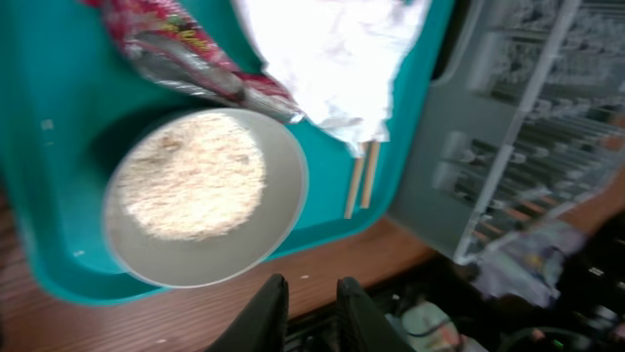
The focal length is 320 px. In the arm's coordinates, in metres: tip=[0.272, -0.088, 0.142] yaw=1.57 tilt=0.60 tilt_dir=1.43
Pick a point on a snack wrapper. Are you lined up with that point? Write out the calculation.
Snack wrapper: at (186, 59)
Spot straight below the gripper: (186, 137)
Error right in the image: about 0.001 m
Error up in the image: about 0.050 m
Image right, in the arm's axes = (cos(yaw), sin(yaw)) = (cos(1.57), sin(1.57)) = (0.001, 1.000)
Image up, in the arm's axes = (-sin(yaw), cos(yaw)) = (-1.000, 0.001)
Move = error right * image right + error up * image up = 0.001 * (0.001, 1.000) + 0.050 * (-1.000, 0.001) = (-0.050, 0.001) m
New position = tip + move = (0.272, -0.088) + (-0.050, 0.001) = (0.222, -0.087) m
Length of the move = sqrt((-0.050)^2 + 0.001^2) = 0.050 m
Lined up (within 0.02 m)? 0.050 >= 0.02, so no
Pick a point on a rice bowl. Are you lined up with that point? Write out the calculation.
Rice bowl: at (200, 196)
Spot straight below the gripper: (186, 137)
Error right in the image: about 0.000 m
Error up in the image: about -0.039 m
Image right, in the arm's axes = (cos(yaw), sin(yaw)) = (cos(1.57), sin(1.57)) = (0.001, 1.000)
Image up, in the arm's axes = (-sin(yaw), cos(yaw)) = (-1.000, 0.001)
Move = error right * image right + error up * image up = 0.000 * (0.001, 1.000) + (-0.039) * (-1.000, 0.001) = (0.039, 0.000) m
New position = tip + move = (0.272, -0.088) + (0.039, 0.000) = (0.311, -0.088) m
Length of the move = sqrt(0.039^2 + 0.000^2) = 0.039 m
Lined up (within 0.02 m)? 0.039 >= 0.02, so no
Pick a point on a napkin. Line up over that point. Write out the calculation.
Napkin: at (327, 59)
Spot straight below the gripper: (186, 137)
Error right in the image: about 0.089 m
Error up in the image: about 0.040 m
Image right, in the arm's axes = (cos(yaw), sin(yaw)) = (cos(1.57), sin(1.57)) = (0.001, 1.000)
Image up, in the arm's axes = (-sin(yaw), cos(yaw)) = (-1.000, 0.001)
Move = error right * image right + error up * image up = 0.089 * (0.001, 1.000) + 0.040 * (-1.000, 0.001) = (-0.040, 0.089) m
New position = tip + move = (0.272, -0.088) + (-0.040, 0.089) = (0.232, 0.001) m
Length of the move = sqrt((-0.040)^2 + 0.089^2) = 0.098 m
Lined up to begin with (within 0.02 m)? 0.098 >= 0.02, so no
